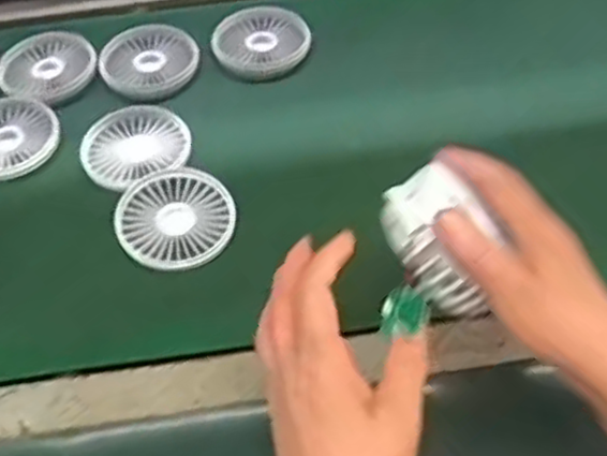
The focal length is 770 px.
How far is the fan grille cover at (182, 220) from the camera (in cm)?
58.5
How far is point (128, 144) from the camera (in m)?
0.627
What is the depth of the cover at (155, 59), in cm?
70.8
